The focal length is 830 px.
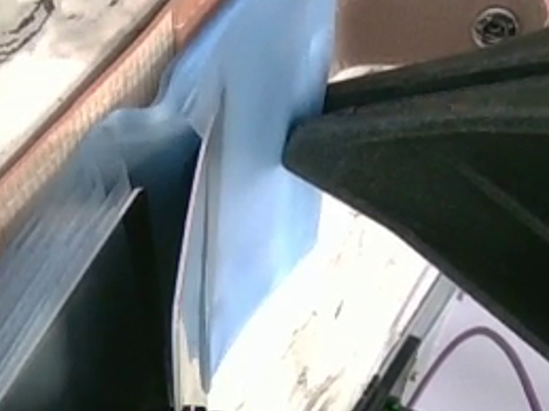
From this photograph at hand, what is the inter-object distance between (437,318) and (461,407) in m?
0.162

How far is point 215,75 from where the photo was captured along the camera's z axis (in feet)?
0.455

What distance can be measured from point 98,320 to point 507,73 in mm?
94

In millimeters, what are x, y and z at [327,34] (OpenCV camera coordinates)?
(10, -34, 176)

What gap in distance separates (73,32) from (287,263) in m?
0.110

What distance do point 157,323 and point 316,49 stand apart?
71 mm

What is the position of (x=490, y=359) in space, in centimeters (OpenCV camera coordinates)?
(22.6, 16.1, 86.8)

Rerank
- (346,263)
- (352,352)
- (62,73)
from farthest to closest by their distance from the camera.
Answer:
(352,352) > (346,263) > (62,73)

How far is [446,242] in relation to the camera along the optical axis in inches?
6.92

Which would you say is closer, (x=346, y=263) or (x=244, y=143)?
(x=244, y=143)

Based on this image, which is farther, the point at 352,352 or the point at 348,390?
the point at 348,390

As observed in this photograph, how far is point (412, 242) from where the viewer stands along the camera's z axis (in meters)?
0.181

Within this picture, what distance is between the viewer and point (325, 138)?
17.2 cm

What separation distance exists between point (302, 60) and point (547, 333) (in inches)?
3.01

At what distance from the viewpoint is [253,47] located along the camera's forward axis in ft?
0.488

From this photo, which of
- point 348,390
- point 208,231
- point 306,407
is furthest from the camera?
point 348,390

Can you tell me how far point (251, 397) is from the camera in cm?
26.2

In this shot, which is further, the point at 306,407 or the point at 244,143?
the point at 306,407

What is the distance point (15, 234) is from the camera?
0.345 ft

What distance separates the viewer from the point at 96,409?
11.8 centimetres

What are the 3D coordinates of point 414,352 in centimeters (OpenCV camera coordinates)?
(11.0, 11.6, 65.3)

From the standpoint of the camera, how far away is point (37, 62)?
103 mm
